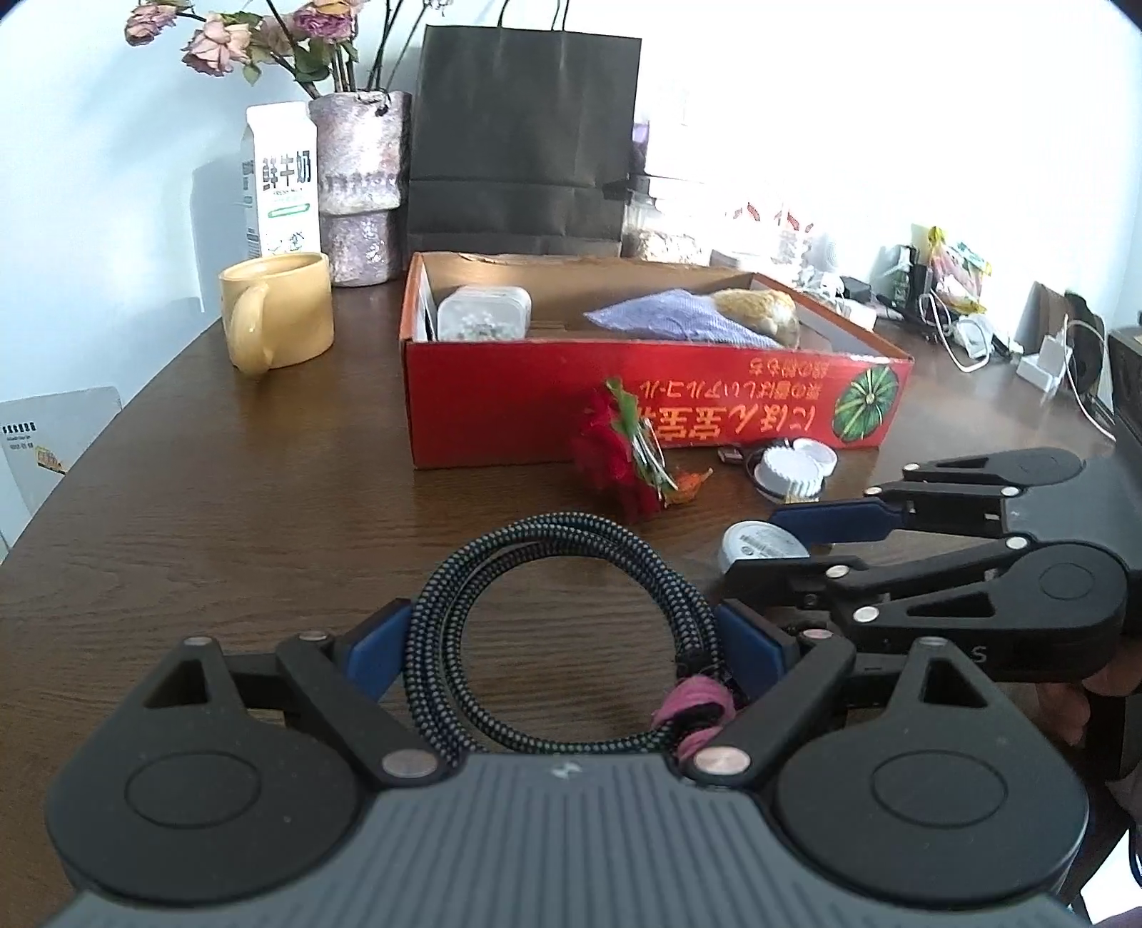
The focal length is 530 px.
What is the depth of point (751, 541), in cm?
21.3
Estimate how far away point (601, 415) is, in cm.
23.8
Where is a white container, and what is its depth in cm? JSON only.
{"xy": [482, 315], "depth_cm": 37.1}
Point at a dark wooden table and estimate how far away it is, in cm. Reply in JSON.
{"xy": [250, 486], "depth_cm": 24.9}
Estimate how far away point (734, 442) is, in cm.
30.9
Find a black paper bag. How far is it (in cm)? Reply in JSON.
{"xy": [522, 136], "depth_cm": 51.8}
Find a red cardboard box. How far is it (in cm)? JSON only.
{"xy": [657, 400], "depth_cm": 27.7}
